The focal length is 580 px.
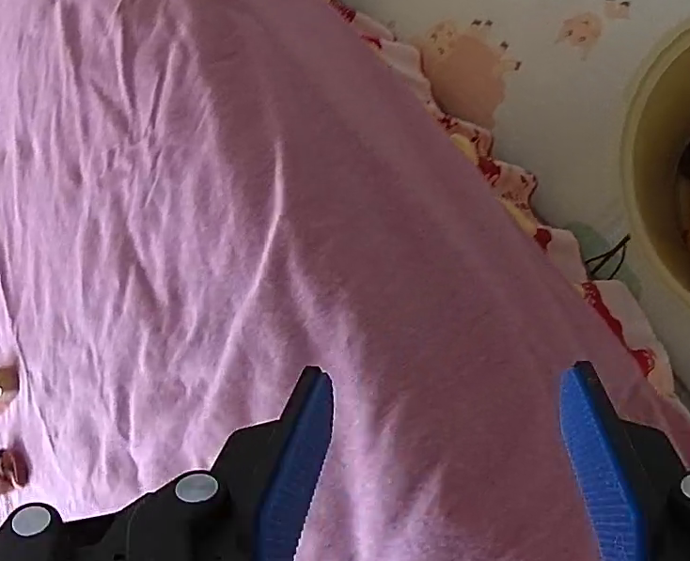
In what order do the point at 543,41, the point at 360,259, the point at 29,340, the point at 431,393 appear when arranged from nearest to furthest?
the point at 431,393 → the point at 360,259 → the point at 29,340 → the point at 543,41

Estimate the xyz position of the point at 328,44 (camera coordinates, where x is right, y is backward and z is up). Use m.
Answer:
(-0.019, -0.486, 0.209)

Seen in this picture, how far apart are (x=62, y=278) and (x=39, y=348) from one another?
0.092 meters

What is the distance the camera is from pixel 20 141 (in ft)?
1.779

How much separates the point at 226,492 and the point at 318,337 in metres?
0.210

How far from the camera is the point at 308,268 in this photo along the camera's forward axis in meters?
0.298

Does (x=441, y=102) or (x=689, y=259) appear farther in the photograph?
(x=441, y=102)

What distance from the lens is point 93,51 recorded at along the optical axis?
45.1 cm

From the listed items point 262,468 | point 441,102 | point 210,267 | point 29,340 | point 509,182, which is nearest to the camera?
point 262,468

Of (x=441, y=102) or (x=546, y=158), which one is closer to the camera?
(x=546, y=158)

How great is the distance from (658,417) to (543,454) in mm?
160

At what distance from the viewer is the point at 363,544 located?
10.80 inches

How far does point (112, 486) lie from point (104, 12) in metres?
0.399

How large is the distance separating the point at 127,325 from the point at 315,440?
0.326 meters

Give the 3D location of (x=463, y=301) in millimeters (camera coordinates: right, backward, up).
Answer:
(65, -313, -12)

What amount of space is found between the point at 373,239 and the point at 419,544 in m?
0.161

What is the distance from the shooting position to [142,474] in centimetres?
39.5

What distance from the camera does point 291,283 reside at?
0.302m

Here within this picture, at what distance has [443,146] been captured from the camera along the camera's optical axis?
0.460 metres

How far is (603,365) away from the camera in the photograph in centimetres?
37.1

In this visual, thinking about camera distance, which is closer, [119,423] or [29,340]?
[119,423]

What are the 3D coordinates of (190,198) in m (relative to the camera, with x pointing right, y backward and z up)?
(-0.100, -0.358, 0.050)

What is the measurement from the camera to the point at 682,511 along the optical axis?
0.229ft
